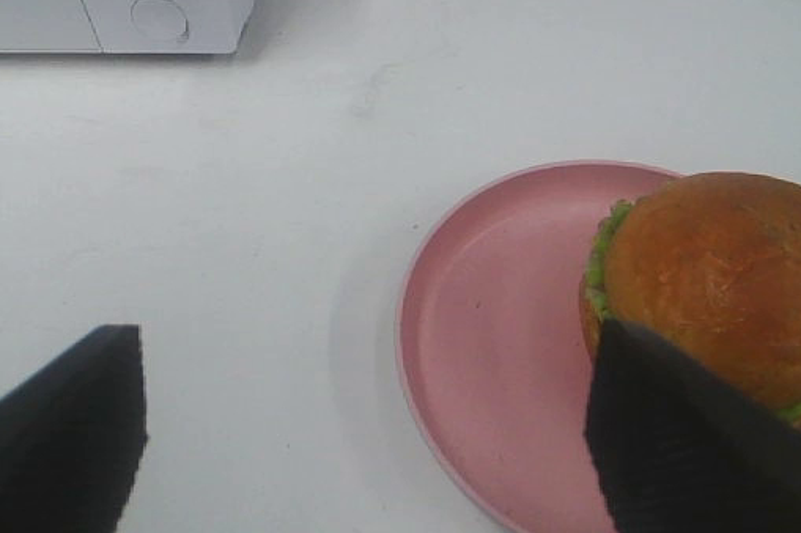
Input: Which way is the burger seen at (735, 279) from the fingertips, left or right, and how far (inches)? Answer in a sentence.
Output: The sideways correction needed to align the end effector with the burger seen at (735, 279) is 5.6 in to the right.
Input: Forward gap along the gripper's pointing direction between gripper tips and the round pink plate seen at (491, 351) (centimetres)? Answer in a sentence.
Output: Looking down the gripper's axis, the fingertips are behind the round pink plate seen at (491, 351) by 23.1 cm.
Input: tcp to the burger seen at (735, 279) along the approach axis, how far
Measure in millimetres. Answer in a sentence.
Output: Along where the gripper points, the separation between its tips and the burger seen at (735, 279) is 159 mm.
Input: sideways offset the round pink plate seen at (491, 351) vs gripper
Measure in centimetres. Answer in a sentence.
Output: Laterally, the round pink plate seen at (491, 351) lies away from the gripper tips by 6.8 cm to the right.
